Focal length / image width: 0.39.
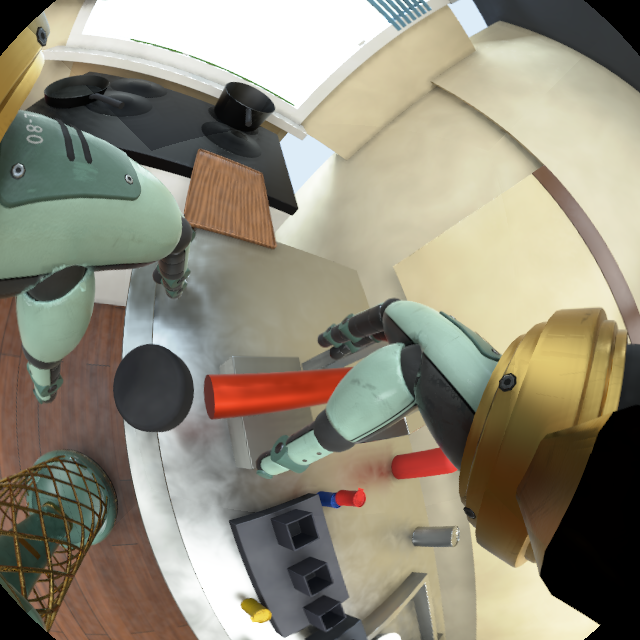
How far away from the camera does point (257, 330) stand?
482 mm

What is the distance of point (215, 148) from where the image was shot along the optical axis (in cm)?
67.1

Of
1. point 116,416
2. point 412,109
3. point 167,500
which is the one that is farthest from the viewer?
point 412,109

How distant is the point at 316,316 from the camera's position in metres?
0.620

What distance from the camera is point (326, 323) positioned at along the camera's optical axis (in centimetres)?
63.4

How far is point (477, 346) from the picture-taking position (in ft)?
0.201

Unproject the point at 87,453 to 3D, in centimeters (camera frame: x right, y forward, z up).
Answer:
(-100.2, 62.9, -57.5)

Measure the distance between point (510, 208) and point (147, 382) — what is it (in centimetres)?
112.4

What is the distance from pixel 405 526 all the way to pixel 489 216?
1.099 meters

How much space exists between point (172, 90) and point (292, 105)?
65.6cm

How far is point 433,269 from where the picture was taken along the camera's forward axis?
37.60 inches

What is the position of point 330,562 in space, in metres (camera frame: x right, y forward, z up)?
(0.019, 0.298, -0.435)

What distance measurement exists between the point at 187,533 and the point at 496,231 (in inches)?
47.28

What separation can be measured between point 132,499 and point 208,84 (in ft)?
6.264

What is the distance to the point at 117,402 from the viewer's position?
0.344 feet

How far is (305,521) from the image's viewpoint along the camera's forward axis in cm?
30.0

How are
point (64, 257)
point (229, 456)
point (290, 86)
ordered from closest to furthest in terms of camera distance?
point (64, 257), point (229, 456), point (290, 86)

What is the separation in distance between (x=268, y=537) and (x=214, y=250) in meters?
0.547

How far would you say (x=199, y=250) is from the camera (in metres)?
0.464

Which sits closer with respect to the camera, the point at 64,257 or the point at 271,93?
the point at 64,257

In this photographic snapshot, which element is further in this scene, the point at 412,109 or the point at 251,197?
the point at 412,109

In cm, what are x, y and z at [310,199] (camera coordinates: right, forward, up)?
(-7.2, 173.5, 90.8)

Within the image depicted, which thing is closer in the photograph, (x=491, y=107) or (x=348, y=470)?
(x=348, y=470)
